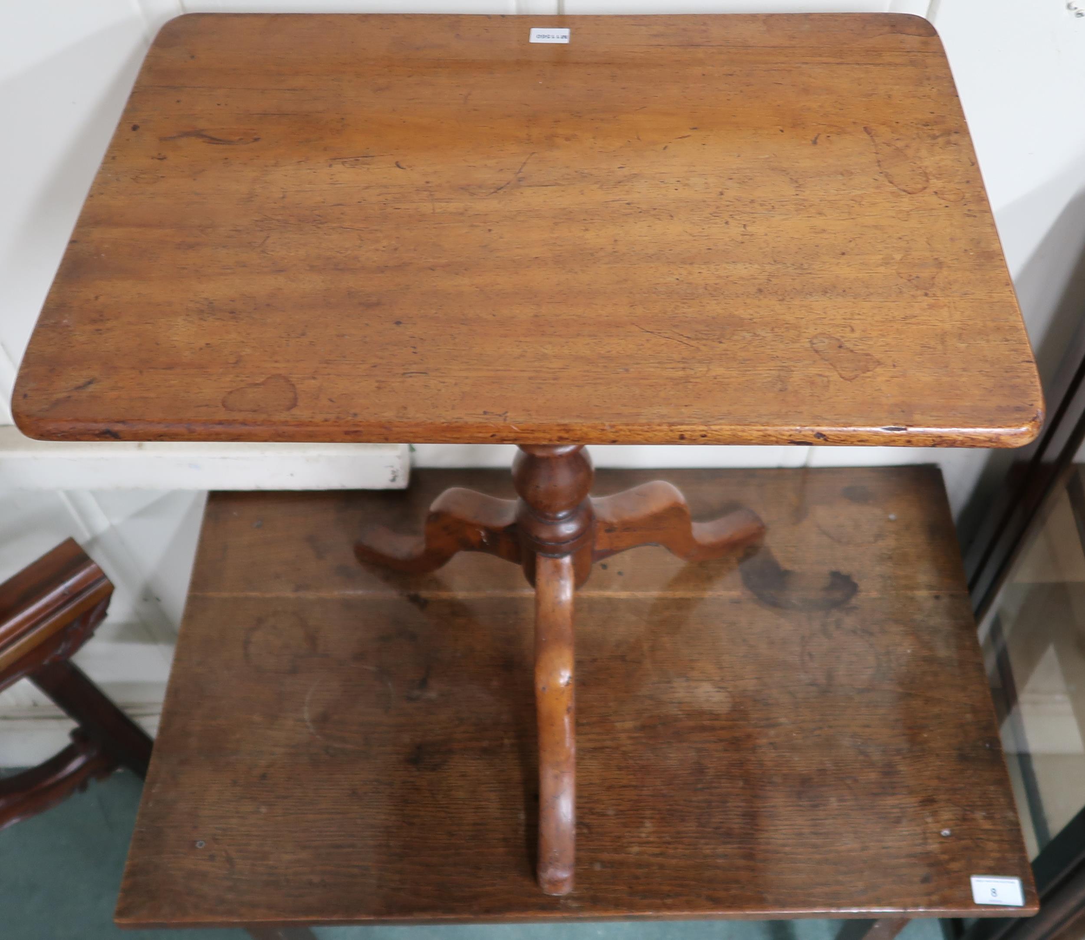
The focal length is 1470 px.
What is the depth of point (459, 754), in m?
1.47
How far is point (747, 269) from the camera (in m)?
1.13
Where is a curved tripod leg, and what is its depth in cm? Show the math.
Pixel: (554, 721)
Endpoints: (551, 558), (558, 893)
Size in pixels = sqrt((558 - 551)^2 + (893 - 558)^2) = 335 px
Physical size: about 31.6 cm
Depth = focal length * physical size / size in pixels = 1470 * 31.6 / 335 = 138.7 cm
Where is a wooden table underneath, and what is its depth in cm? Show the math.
Pixel: (677, 721)
Endpoints: (156, 747), (990, 701)
Size in pixels = sqrt((990 - 156)^2 + (747 - 701)^2) = 835 px
Physical size: about 84.1 cm
Depth = focal length * physical size / size in pixels = 1470 * 84.1 / 835 = 148.1 cm
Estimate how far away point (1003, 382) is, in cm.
108.2
